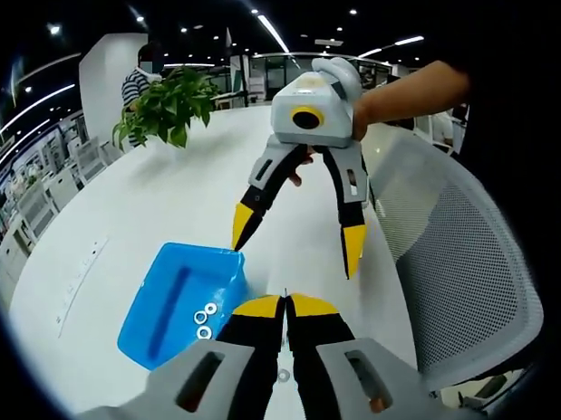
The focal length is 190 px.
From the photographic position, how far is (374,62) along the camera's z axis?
3.936m

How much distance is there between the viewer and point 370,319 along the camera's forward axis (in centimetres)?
18.6

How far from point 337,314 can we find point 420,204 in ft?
0.996

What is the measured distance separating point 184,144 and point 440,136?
227.4 cm

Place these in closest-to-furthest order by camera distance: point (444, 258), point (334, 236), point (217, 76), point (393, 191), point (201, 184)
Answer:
point (444, 258), point (334, 236), point (393, 191), point (201, 184), point (217, 76)

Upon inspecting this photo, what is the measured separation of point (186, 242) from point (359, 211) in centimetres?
28.0

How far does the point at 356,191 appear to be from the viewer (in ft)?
0.557

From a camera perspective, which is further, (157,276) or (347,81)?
(157,276)

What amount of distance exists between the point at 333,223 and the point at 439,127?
2088mm

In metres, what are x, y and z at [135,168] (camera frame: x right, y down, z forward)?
(-0.604, -0.170, 0.616)

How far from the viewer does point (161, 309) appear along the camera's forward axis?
195mm

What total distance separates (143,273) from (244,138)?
65.5 centimetres

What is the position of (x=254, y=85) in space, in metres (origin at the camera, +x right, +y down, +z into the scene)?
(-0.876, -4.059, 5.260)

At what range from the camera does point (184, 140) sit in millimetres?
525

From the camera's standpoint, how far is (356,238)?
0.531ft

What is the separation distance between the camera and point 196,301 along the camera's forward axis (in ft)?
0.706

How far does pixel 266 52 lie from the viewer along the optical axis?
176.52 inches

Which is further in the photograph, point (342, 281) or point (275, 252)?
point (275, 252)

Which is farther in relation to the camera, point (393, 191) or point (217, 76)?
point (217, 76)

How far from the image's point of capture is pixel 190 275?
0.815ft

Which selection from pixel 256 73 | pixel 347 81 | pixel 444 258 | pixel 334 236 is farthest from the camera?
pixel 256 73

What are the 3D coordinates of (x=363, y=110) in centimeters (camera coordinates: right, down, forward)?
(10.5, -12.6, 20.3)

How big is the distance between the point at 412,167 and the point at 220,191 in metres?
0.420
